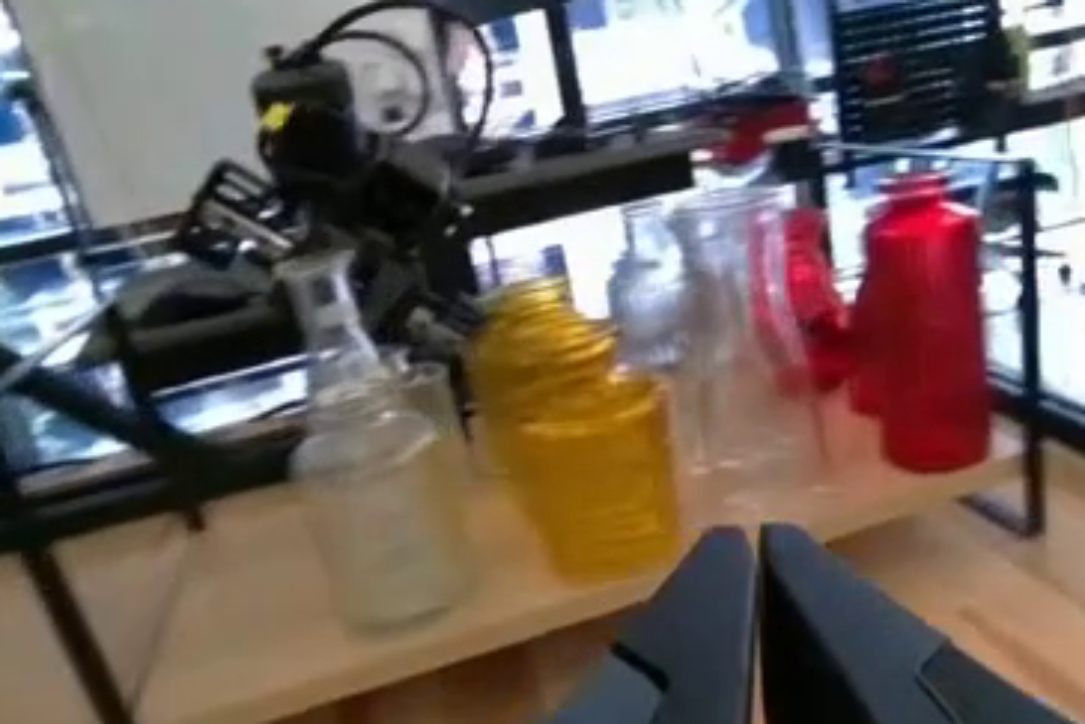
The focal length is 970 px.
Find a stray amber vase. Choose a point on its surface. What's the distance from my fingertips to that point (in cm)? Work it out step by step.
Where the fingertips would meet: at (753, 565), depth ≈ 10.9 cm
Stray amber vase: at (570, 412), depth ≈ 39.4 cm
Ahead = object depth − fingertip depth = 39.4 − 10.9 = 28.5 cm
Right of the fingertips ≈ -4.6 cm
Down from the fingertips ≈ -1.3 cm
Distance = √(ahead² + right² + down²) = √(28.5² + (-4.6)² + (-1.3)²) = 28.9 cm
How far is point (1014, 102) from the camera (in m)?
2.65
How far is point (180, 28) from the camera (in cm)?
256.1
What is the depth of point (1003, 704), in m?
0.07
